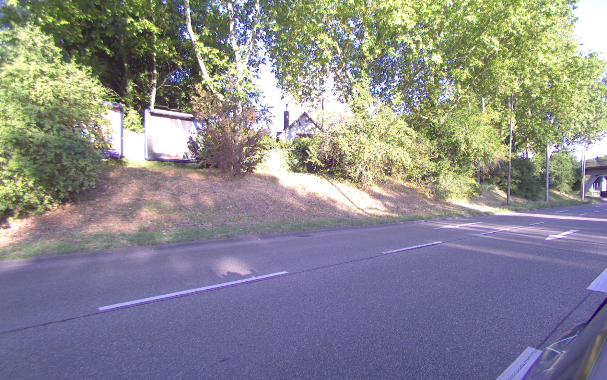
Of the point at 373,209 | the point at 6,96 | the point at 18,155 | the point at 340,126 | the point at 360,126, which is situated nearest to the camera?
the point at 18,155

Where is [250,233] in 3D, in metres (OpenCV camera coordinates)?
(-1.68, 1.31, 10.08)

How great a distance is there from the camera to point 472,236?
10.8 m

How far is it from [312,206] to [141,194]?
7.63 m

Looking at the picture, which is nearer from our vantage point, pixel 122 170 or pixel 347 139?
pixel 122 170

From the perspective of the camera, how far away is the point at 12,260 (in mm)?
6235

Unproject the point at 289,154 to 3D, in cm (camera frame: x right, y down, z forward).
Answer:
(-108, -263, 2515)

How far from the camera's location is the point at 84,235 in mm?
8403

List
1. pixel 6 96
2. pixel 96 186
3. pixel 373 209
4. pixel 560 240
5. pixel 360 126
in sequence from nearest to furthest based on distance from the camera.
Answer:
pixel 6 96 → pixel 560 240 → pixel 96 186 → pixel 373 209 → pixel 360 126

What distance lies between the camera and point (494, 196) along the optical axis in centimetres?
3250

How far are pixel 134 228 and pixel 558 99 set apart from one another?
47229 millimetres

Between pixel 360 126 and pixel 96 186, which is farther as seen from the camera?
pixel 360 126

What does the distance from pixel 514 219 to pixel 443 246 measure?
39.7 ft

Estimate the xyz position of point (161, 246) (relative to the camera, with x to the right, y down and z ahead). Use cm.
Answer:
(-357, 137, 807)

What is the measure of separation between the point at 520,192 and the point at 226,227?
3961 centimetres

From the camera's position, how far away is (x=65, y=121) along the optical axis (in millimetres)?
10093

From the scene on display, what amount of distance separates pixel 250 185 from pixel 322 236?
6.33m

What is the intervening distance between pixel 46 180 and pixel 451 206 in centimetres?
2279

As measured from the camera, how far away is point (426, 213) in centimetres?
1846

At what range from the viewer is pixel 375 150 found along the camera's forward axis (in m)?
18.2

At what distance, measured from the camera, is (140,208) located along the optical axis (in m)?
11.2

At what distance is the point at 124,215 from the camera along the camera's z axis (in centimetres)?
1054
